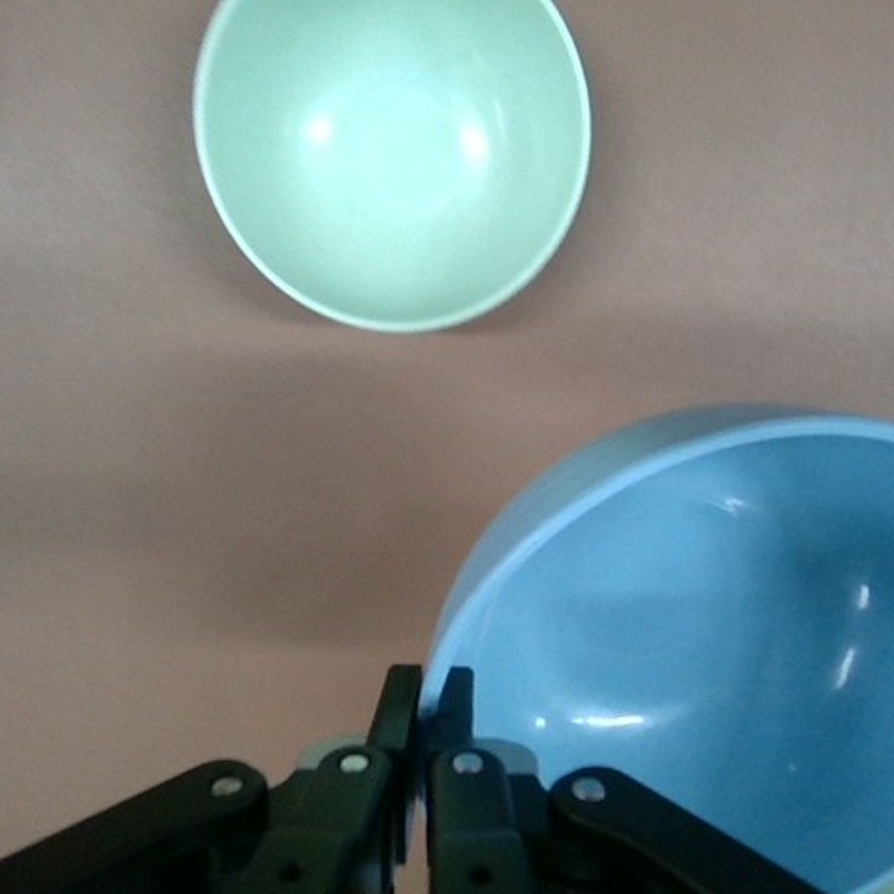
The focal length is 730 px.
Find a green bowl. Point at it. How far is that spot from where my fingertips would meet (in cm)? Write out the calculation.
Where the fingertips would meet: at (428, 735), depth ≈ 16.4 cm
Green bowl: at (396, 145), depth ≈ 29.1 cm
Ahead = object depth - fingertip depth = 29.1 - 16.4 = 12.7 cm
Right of the fingertips ≈ -2.1 cm
Down from the fingertips ≈ -18.8 cm
Distance = √(ahead² + right² + down²) = √(12.7² + (-2.1)² + (-18.8)²) = 22.8 cm
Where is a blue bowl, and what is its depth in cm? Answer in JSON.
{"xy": [780, 612], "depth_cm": 18.6}
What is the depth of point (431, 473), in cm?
33.8
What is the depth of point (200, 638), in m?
0.348
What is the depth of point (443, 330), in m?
0.323
